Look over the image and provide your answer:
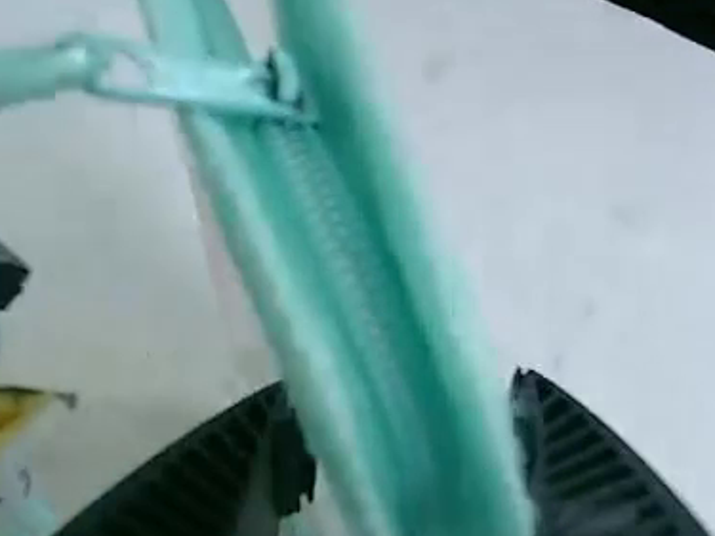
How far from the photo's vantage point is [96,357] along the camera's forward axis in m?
0.302

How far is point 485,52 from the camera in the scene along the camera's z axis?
427 mm

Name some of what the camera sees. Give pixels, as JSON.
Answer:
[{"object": "slider", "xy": [248, 84]}]

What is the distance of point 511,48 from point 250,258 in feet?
1.154

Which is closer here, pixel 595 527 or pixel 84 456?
pixel 595 527

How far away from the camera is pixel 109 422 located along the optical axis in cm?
28.9

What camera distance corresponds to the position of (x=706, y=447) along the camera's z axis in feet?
1.049

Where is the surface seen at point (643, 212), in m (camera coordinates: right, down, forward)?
(0.128, -0.025, 0.382)

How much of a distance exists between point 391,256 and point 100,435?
201 millimetres

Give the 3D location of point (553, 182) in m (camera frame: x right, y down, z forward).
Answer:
(0.089, -0.039, 0.385)

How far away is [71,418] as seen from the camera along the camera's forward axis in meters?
0.288

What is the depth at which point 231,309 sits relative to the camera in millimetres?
321

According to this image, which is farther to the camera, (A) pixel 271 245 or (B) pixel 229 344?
(B) pixel 229 344

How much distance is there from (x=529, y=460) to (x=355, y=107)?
0.052 metres

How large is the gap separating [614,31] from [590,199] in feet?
0.400

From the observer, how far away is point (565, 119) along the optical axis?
409mm

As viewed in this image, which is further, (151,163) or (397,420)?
(151,163)

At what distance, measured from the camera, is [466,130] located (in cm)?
39.5
